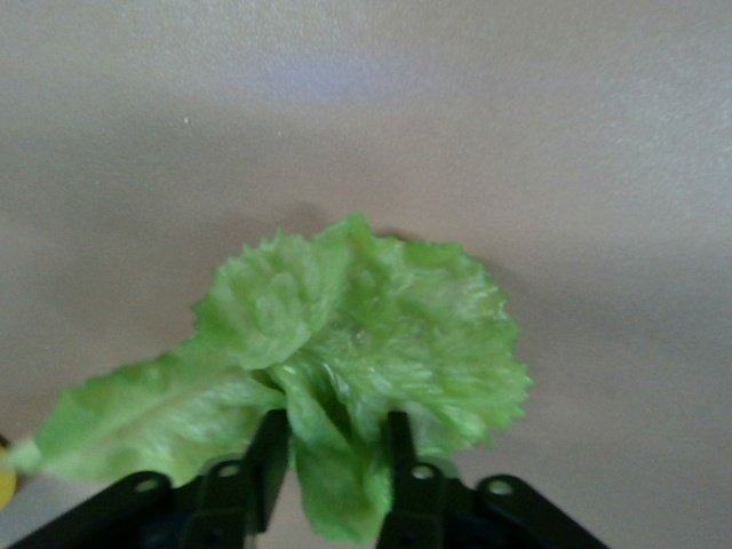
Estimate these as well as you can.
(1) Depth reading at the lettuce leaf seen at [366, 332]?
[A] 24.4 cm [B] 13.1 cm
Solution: B
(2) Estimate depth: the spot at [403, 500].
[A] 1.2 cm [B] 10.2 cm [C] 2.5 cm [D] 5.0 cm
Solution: B
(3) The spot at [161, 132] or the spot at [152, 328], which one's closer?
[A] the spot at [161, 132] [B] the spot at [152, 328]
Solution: A
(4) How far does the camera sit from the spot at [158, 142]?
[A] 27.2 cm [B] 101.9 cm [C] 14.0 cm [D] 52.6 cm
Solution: C
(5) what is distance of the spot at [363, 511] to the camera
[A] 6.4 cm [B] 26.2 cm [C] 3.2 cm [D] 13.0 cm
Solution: D
